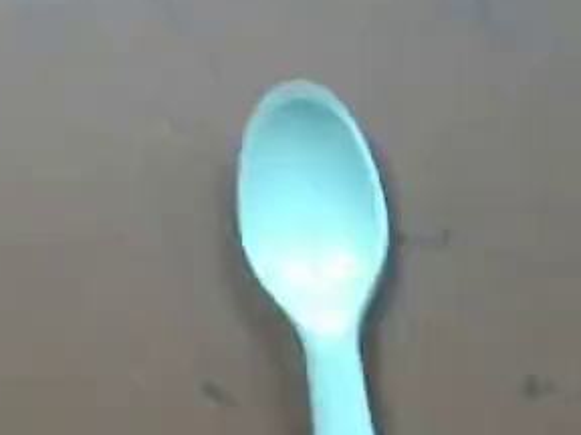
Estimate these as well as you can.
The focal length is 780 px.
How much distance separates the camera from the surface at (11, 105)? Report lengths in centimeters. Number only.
18.6
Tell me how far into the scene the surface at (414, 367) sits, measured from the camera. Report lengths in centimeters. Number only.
18.9
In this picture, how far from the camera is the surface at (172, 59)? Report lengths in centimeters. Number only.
18.5
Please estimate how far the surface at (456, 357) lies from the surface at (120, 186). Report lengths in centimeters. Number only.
9.0
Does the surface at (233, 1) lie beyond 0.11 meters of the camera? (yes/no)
yes
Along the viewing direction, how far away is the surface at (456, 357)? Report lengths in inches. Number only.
7.4
